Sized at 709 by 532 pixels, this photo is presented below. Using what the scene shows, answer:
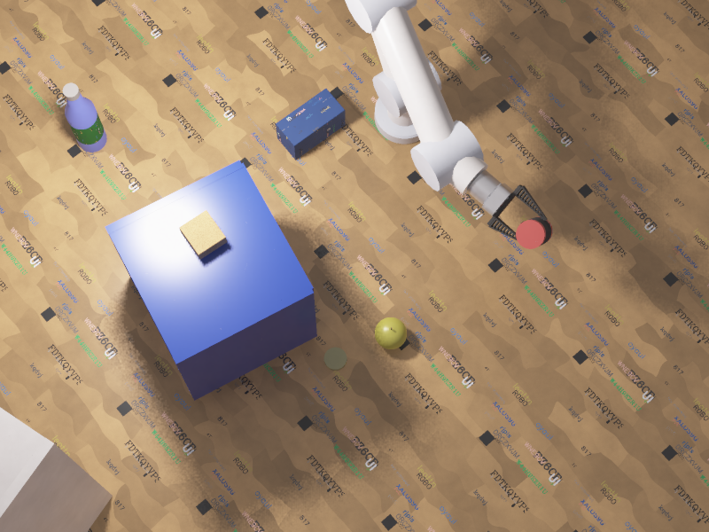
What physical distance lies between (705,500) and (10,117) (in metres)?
1.590

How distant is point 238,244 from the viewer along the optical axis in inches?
93.32

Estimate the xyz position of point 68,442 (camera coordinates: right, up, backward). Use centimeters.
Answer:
(-54.8, -33.7, -255.3)

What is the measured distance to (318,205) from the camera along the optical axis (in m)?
2.707

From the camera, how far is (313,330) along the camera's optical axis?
256.6 cm

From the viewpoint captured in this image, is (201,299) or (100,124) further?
(100,124)

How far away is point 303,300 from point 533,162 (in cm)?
66.1

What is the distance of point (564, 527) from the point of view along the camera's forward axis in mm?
2509

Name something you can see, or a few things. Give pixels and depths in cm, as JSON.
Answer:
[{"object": "cap", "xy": [335, 358], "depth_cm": 259.6}, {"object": "bottle", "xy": [533, 232], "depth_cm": 238.4}]

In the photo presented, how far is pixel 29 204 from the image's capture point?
2.704 metres

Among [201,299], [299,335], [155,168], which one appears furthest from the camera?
[155,168]

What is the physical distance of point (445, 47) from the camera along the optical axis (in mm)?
2820

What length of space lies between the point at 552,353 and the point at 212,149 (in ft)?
2.649

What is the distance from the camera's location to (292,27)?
283.2cm

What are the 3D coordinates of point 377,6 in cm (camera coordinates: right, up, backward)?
(4.3, 47.1, -241.6)

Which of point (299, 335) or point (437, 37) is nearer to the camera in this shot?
point (299, 335)

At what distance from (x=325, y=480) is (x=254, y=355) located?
0.896 ft

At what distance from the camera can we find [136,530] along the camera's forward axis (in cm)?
250.1
